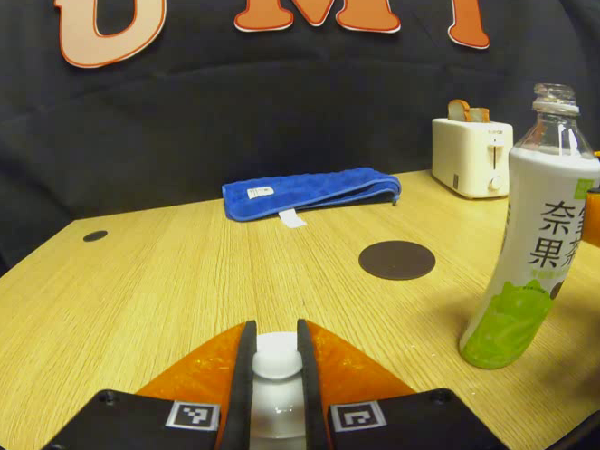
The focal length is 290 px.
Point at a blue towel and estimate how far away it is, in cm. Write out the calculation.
Pixel: (302, 191)
Endpoints: (223, 203), (399, 182)
Apparent span = sqrt((399 - 223)^2 + (203 - 182)^2) = 177 px
Actual span: about 36.5 cm
Distance from the camera = focal length * actual span / apparent span = 290 * 36.5 / 177 = 59.8 cm
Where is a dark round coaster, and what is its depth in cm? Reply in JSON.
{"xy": [399, 261], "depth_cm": 33.7}
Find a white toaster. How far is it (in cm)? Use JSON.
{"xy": [471, 143], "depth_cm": 42.8}
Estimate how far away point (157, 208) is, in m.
0.681
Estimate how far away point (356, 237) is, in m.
0.423
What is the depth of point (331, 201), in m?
0.555
